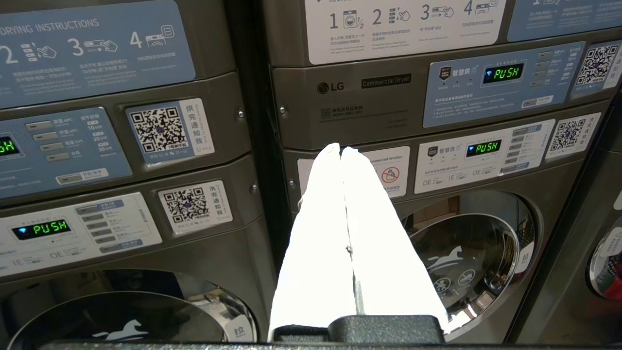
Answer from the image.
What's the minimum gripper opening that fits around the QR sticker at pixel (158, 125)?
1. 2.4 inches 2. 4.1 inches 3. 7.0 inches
1. 2.4 inches
